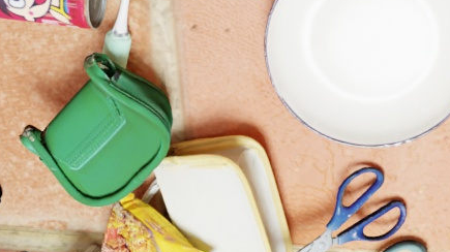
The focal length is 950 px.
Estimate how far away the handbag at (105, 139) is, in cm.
93.6
